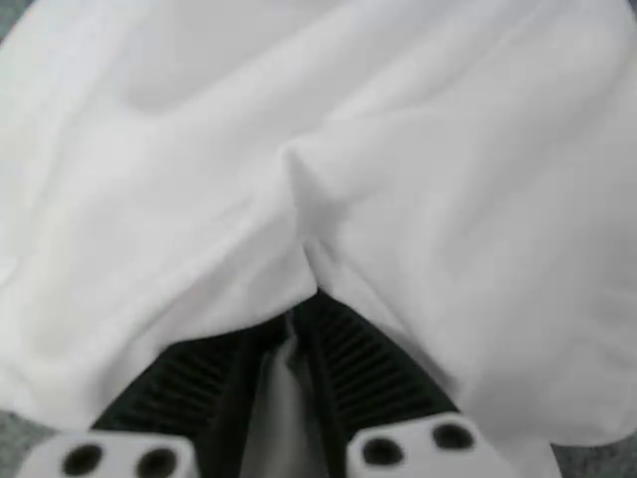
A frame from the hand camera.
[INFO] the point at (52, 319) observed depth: 13 centimeters
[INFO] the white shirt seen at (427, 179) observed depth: 13 centimeters
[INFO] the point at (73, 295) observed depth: 13 centimeters
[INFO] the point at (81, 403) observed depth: 13 centimeters
